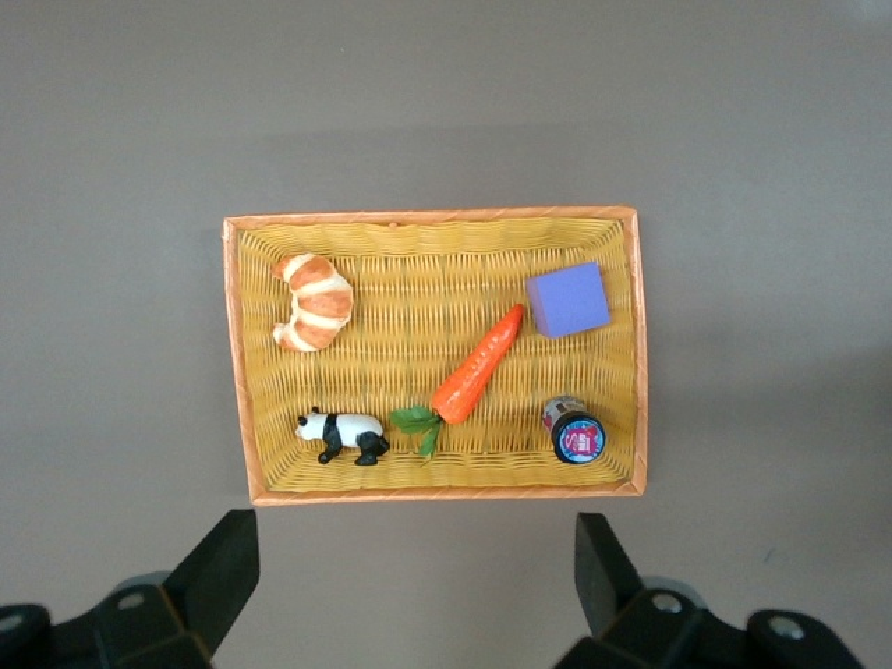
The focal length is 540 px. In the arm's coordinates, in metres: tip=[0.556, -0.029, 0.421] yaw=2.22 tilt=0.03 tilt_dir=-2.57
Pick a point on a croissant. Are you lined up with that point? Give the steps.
Croissant: pixel (321, 291)
Going straight down, the gripper lands at: (440, 375)
Offset right in the picture: about -0.114 m
Offset up in the picture: about 0.090 m
Picture right, in the arm's axes = (cos(yaw), sin(yaw)) = (cos(2.22), sin(2.22)) = (-0.605, 0.797)
Picture up, in the arm's axes = (-sin(yaw), cos(yaw)) = (-0.797, -0.605)
Move = offset right * picture right + offset up * picture up = -0.114 * (-0.605, 0.797) + 0.090 * (-0.797, -0.605) = (-0.003, -0.145) m
Target = tip + move = (0.556, -0.029) + (-0.003, -0.145) = (0.553, -0.174) m
Distance to move = sqrt((-0.003)^2 + (-0.145)^2) = 0.145 m
Lined up (within 0.02 m)? 0.145 >= 0.02, so no
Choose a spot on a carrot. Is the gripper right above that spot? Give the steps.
Carrot: pixel (460, 393)
Going straight down, the gripper lands at: (440, 375)
Offset right in the picture: about 0.020 m
Offset up in the picture: about -0.014 m
Picture right, in the arm's axes = (cos(yaw), sin(yaw)) = (cos(2.22), sin(2.22)) = (-0.605, 0.797)
Picture up, in the arm's axes = (-sin(yaw), cos(yaw)) = (-0.797, -0.605)
Move = offset right * picture right + offset up * picture up = 0.020 * (-0.605, 0.797) + (-0.014) * (-0.797, -0.605) = (-0.001, 0.024) m
Target = tip + move = (0.556, -0.029) + (-0.001, 0.024) = (0.555, -0.005) m
Distance to move = sqrt((-0.001)^2 + 0.024^2) = 0.024 m
Lined up (within 0.02 m)? 0.024 >= 0.02, so no
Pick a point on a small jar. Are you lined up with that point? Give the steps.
Small jar: pixel (577, 432)
Going straight down, the gripper lands at: (440, 375)
Offset right in the picture: about 0.127 m
Offset up in the picture: about -0.046 m
Picture right, in the arm's axes = (cos(yaw), sin(yaw)) = (cos(2.22), sin(2.22)) = (-0.605, 0.797)
Picture up, in the arm's axes = (-sin(yaw), cos(yaw)) = (-0.797, -0.605)
Move = offset right * picture right + offset up * picture up = 0.127 * (-0.605, 0.797) + (-0.046) * (-0.797, -0.605) = (-0.040, 0.129) m
Target = tip + move = (0.556, -0.029) + (-0.040, 0.129) = (0.516, 0.100) m
Distance to move = sqrt((-0.040)^2 + 0.129^2) = 0.135 m
Lined up (within 0.02 m)? 0.135 >= 0.02, so no
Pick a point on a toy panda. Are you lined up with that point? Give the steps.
Toy panda: pixel (354, 431)
Going straight down, the gripper lands at: (440, 375)
Offset right in the picture: about -0.089 m
Offset up in the picture: about -0.051 m
Picture right, in the arm's axes = (cos(yaw), sin(yaw)) = (cos(2.22), sin(2.22)) = (-0.605, 0.797)
Picture up, in the arm's axes = (-sin(yaw), cos(yaw)) = (-0.797, -0.605)
Move = offset right * picture right + offset up * picture up = -0.089 * (-0.605, 0.797) + (-0.051) * (-0.797, -0.605) = (0.094, -0.040) m
Target = tip + move = (0.556, -0.029) + (0.094, -0.040) = (0.650, -0.069) m
Distance to move = sqrt(0.094^2 + (-0.040)^2) = 0.102 m
Lined up (within 0.02 m)? 0.102 >= 0.02, so no
